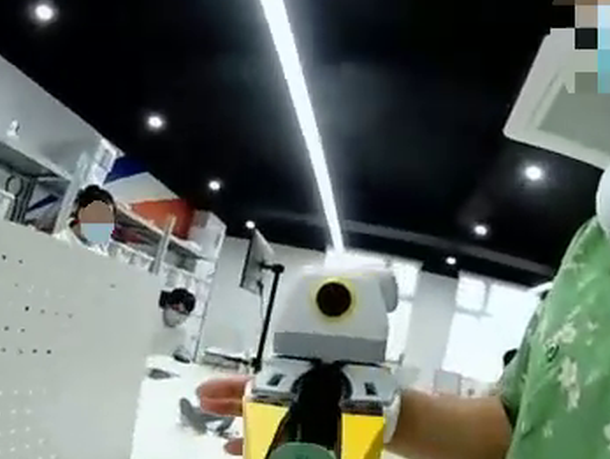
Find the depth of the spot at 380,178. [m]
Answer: ~4.040 metres.
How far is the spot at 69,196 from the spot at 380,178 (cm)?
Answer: ~305.7 centimetres.
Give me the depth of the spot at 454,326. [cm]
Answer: ~536.4 centimetres.
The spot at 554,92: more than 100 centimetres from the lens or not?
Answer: Yes.
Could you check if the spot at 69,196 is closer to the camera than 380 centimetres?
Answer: Yes.
